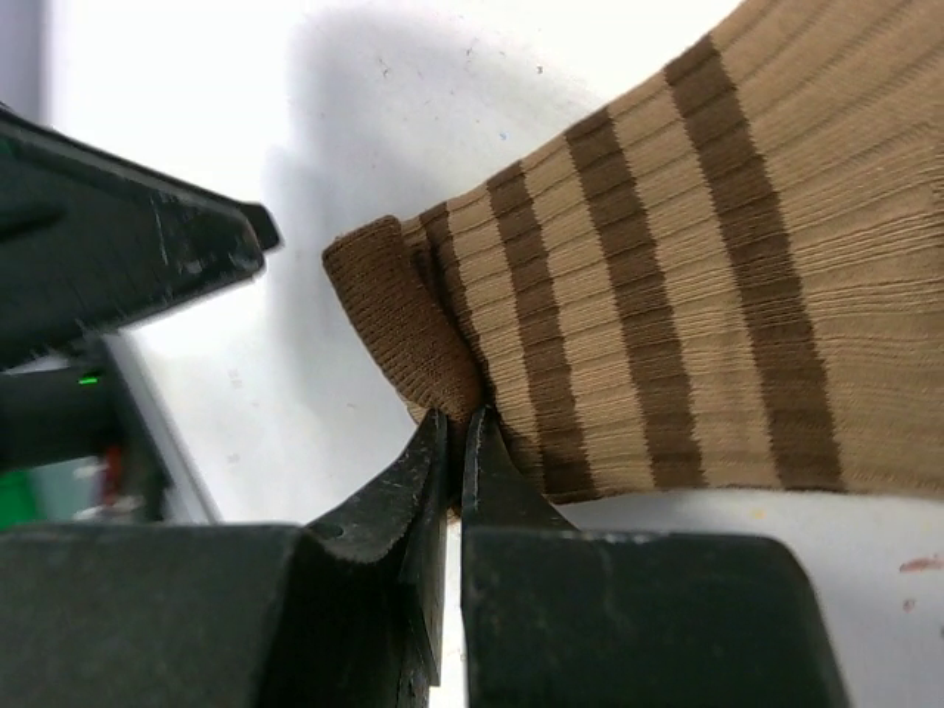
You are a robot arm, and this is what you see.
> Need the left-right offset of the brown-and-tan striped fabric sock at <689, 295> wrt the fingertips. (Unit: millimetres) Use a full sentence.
To be in line with the brown-and-tan striped fabric sock at <689, 295>, the fingertips should slide 43mm to the right.
